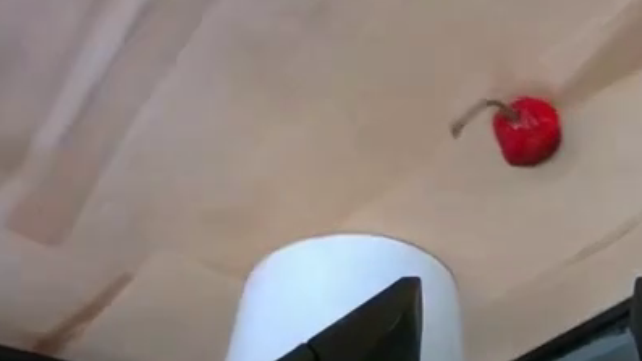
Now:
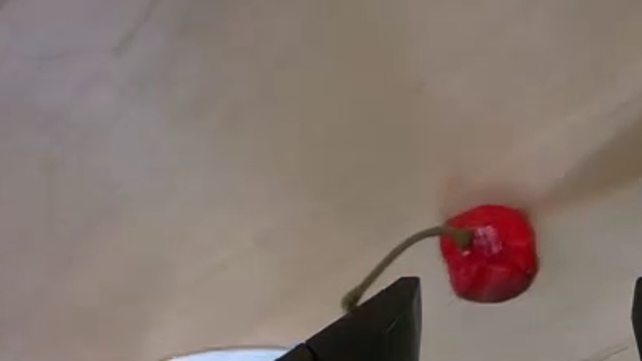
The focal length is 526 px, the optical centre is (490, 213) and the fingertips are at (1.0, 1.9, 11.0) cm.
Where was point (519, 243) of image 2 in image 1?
[548, 119]
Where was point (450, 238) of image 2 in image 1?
[504, 113]
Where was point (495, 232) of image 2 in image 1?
[531, 111]
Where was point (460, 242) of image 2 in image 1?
[509, 116]
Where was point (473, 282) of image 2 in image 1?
[517, 148]
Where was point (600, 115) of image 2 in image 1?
[601, 25]
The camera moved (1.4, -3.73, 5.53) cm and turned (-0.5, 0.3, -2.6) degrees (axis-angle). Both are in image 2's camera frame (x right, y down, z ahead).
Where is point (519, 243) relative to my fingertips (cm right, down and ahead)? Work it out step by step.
In image 1: (548, 119)
Lens distortion: small
Without the rotation = (548, 119) rotated by (0.5, -0.3, 2.6) degrees = (550, 117)
Parallax in y = 117 - 243 = -126 px
Pixels from centre = 117 - 213 = -96 px
Depth = (focal length · move down - pixels from centre · move ahead) / parallax = (526 · (-3.73) - (-96) · 5.53) / (-126) = (-1961.98 - (-530.88)) / (-126) = -1431.1 / (-126) = 11.4 cm
Right of the camera = (x - centre x) · depth / focal length = (519 - 490) · 11.4 / 526 = 0.6 cm
Down from the camera = (y - centre y) · depth / focal length = (243 - 213) · 11.4 / 526 = 0.7 cm
From the fingertips = (right, down, depth) - fingertips = (0.6, 0.7, 11.4) - (1.0, 1.9, 11.0) = (-0.4, -1.2, 0.4) cm
Between the fingers? maybe
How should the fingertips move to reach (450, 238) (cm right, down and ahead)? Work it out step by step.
In image 1: (504, 113)
Lens distortion: small
Without the rotation = (504, 113) rotated by (0.5, -0.3, 2.6) degrees = (506, 109)
Parallax in y = 109 - 238 = -129 px
Pixels from centre = 109 - 213 = -104 px
Depth = (focal length · move down - pixels from centre · move ahead) / parallax = (526 · (-3.73) - (-104) · 5.53) / (-129) = (-1961.98 - (-575.12)) / (-129) = -1386.86 / (-129) = 10.8 cm
Right of the camera = (x - centre x) · depth / focal length = (450 - 490) · 10.8 / 526 = -0.8 cm
Down from the camera = (y - centre y) · depth / focal length = (238 - 213) · 10.8 / 526 = 0.5 cm
From the fingertips = (right, down, depth) - fingertips = (-0.8, 0.5, 10.8) - (1.0, 1.9, 11.0) = (-1.8, -1.4, -0.2) cm
Between the fingers? maybe
